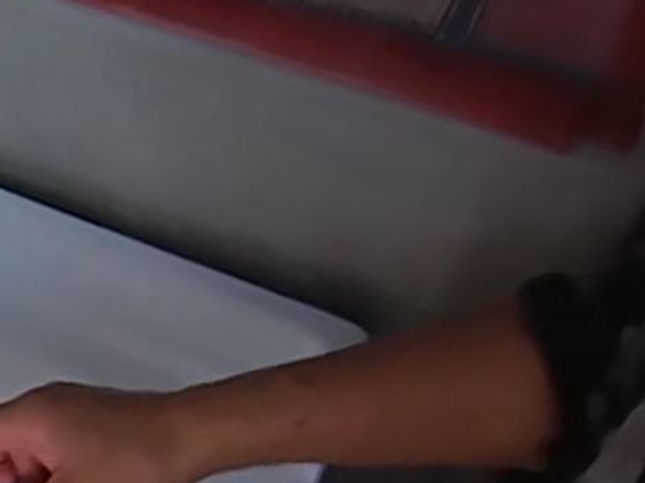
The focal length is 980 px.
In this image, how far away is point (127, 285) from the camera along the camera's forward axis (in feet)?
2.123

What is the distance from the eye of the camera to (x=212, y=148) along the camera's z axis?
577 millimetres

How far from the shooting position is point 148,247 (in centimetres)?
63.8

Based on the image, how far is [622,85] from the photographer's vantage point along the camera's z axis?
49.6 centimetres

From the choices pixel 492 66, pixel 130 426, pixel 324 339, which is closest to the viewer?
pixel 130 426

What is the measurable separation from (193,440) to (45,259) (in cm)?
27.3

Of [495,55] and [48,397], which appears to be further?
[495,55]

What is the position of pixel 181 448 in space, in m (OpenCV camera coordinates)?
(-0.062, 0.090, 0.429)

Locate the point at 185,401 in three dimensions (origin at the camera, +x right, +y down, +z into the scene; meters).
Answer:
(-0.061, 0.071, 0.438)

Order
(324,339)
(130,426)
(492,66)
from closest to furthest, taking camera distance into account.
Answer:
1. (130,426)
2. (492,66)
3. (324,339)

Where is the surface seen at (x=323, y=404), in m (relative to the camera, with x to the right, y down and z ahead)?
(-0.001, 0.070, 0.434)

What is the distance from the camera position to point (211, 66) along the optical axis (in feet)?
1.700

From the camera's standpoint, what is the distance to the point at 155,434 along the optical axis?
42.9cm

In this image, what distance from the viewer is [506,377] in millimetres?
440

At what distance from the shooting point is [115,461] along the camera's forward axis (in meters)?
0.427

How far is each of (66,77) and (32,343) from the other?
0.650ft

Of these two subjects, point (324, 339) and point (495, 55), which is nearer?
point (495, 55)

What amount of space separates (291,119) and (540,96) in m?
0.129

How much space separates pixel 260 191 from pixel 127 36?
128 mm

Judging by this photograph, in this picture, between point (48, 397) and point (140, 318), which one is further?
point (140, 318)

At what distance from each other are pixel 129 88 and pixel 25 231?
15.6 centimetres

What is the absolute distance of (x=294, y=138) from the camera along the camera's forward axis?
1.779 feet

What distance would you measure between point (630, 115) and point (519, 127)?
2.12 inches
